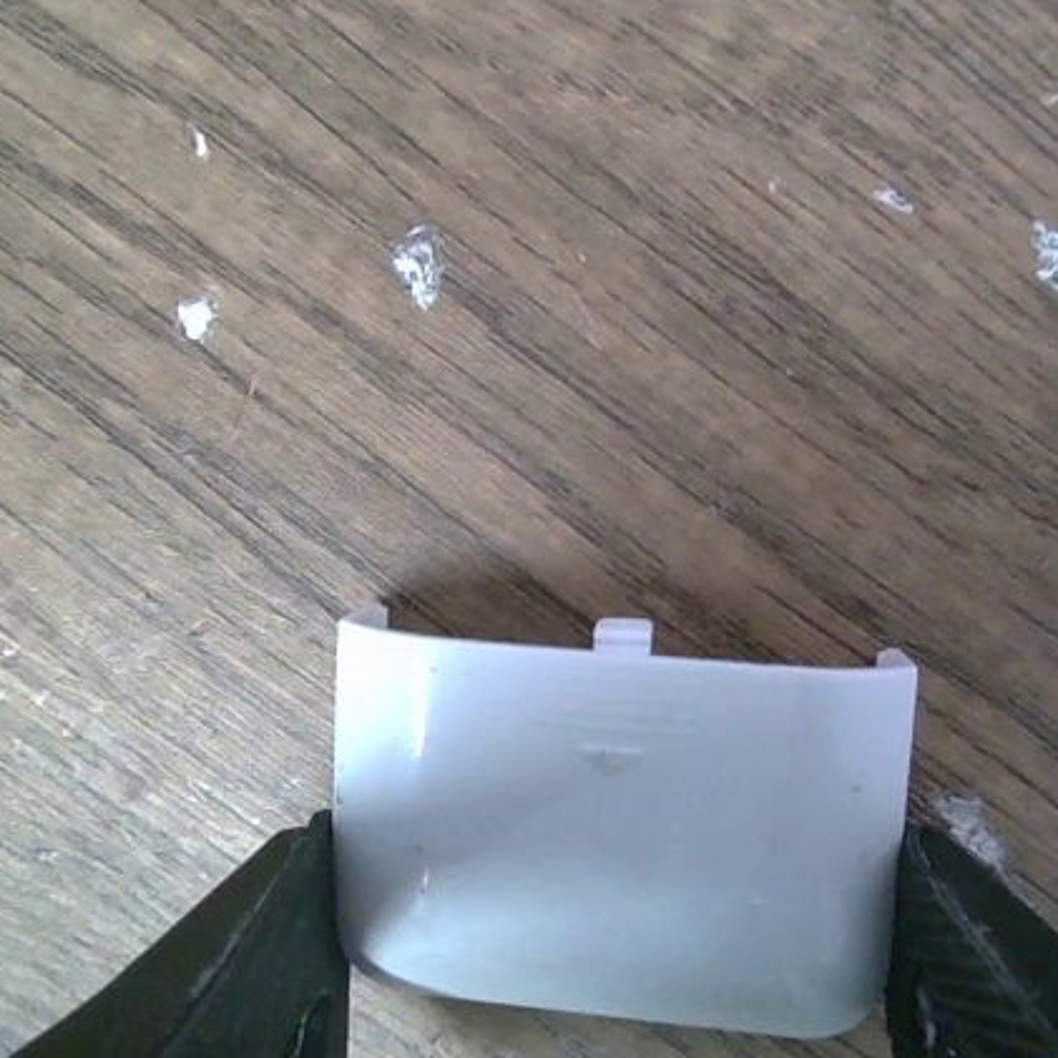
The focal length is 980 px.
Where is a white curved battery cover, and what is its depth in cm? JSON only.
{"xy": [614, 830], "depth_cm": 8.6}
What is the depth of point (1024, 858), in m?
0.10
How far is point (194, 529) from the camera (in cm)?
10.0
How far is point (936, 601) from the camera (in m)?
0.10
